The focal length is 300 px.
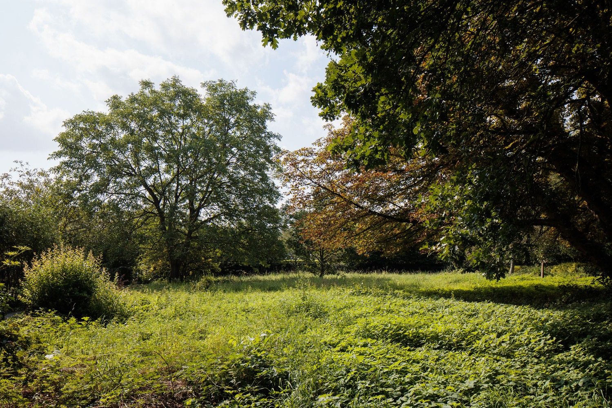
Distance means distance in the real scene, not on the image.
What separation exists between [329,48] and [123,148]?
17.2 meters

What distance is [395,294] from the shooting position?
1051 centimetres

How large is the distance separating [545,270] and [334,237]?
1657 cm

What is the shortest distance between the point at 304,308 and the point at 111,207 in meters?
14.7

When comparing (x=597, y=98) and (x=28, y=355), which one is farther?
(x=597, y=98)

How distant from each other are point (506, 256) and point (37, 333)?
9.07 metres

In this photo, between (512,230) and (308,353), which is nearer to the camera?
(308,353)

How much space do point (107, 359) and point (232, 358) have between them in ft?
5.91

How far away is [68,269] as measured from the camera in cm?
861

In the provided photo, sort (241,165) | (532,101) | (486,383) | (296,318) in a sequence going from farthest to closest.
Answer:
(241,165) → (296,318) → (532,101) → (486,383)

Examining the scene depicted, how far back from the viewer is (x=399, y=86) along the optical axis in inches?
155

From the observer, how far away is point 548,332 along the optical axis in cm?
537

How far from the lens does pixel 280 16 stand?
4.17 meters

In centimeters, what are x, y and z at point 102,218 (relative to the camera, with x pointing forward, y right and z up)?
(1778, -1189, -85)

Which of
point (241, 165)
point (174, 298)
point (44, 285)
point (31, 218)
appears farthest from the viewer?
point (241, 165)

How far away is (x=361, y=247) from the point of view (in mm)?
13203

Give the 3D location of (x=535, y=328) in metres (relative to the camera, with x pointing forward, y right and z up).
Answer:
(5.57, 4.20, -2.28)

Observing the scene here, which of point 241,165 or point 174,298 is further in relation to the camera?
point 241,165

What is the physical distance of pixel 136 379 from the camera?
3742mm

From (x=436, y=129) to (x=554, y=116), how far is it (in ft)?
17.8

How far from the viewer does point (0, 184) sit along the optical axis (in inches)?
893

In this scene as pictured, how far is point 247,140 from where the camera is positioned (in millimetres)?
19688

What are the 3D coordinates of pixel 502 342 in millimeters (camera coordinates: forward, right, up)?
(4938, 3195, -2243)
